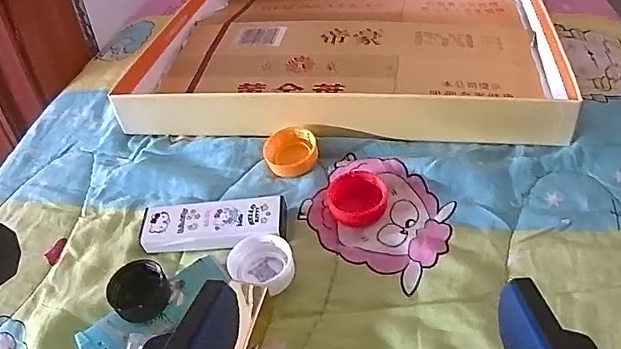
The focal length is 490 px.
(1) Looking at this image, is the red cap near 357,198 too wide for a gripper whose fingers open to 0.015 metres?
[a] Yes
[b] No
Solution: a
(2) Where is the white cap near 259,258 relative to the red cap near 357,198 in the image, left or right?
[a] right
[b] left
Solution: b
(3) Considering only the vertical axis of the image, is the red cap near 357,198 down or up from the white cap near 259,258?
[a] up
[b] down
Solution: a
